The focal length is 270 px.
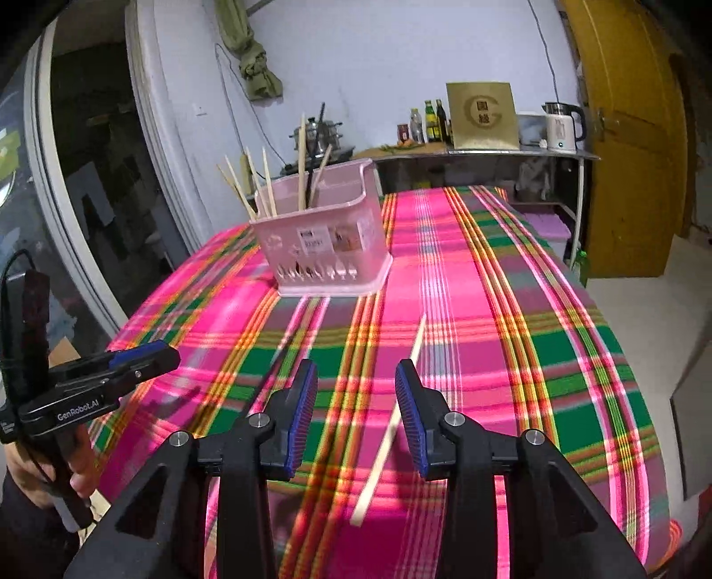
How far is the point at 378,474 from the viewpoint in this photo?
0.152 m

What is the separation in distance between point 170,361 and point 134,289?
328.1 centimetres

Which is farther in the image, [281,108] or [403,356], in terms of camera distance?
[281,108]

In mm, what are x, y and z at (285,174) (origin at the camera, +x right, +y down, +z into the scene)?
(-349, -633, 1271)

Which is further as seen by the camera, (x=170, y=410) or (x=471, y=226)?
(x=471, y=226)

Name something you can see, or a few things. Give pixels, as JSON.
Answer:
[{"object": "kettle", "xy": [562, 127]}]

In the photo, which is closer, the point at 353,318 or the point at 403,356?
the point at 403,356

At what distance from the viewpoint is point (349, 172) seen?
32.7cm

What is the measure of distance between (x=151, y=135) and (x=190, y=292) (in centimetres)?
115.1

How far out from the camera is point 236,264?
1.659 feet

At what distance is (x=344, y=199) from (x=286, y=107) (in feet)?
5.394

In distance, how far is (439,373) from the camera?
0.685 feet

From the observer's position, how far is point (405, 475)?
149 millimetres

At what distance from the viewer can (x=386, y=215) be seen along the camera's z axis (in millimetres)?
522

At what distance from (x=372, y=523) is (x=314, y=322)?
215 millimetres

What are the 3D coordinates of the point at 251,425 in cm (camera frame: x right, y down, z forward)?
(-3.1, 3.9, 7.3)

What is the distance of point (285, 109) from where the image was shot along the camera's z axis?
1.435 metres

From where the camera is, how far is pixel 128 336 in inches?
15.43
